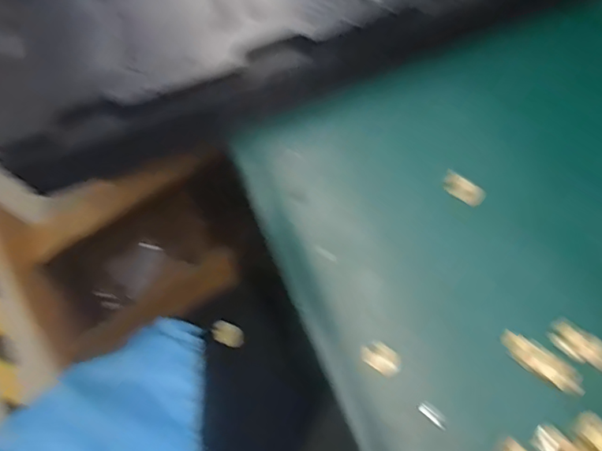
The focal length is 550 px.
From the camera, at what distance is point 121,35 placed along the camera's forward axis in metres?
0.42

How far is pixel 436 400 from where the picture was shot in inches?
14.85

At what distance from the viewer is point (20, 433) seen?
0.49m

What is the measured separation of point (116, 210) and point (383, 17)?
1.679 feet

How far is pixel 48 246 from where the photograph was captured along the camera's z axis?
77.8 centimetres

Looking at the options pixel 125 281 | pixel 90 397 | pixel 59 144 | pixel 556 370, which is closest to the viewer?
pixel 556 370

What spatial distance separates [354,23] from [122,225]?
684mm

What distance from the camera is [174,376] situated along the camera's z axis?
0.52 m

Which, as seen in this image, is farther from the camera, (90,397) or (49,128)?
(90,397)

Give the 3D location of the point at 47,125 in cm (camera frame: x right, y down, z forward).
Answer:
(-17.7, -7.0, 39.2)

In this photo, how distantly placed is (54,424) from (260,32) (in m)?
0.38

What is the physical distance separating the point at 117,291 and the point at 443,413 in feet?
2.55

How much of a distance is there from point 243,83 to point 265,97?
0.071 ft

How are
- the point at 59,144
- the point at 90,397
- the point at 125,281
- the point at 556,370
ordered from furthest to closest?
the point at 125,281 → the point at 90,397 → the point at 59,144 → the point at 556,370

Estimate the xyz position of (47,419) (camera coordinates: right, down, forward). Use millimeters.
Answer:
(-224, 173, 496)

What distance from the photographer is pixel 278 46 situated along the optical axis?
1.296 feet

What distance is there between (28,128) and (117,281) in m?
0.66

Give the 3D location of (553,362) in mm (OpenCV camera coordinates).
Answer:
(172, 93, 367)

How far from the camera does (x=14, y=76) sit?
1.316 feet

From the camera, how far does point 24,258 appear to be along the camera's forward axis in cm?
77.8

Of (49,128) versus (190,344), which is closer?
(49,128)

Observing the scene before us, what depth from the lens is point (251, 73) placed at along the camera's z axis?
39.7cm

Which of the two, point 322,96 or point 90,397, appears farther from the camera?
point 90,397
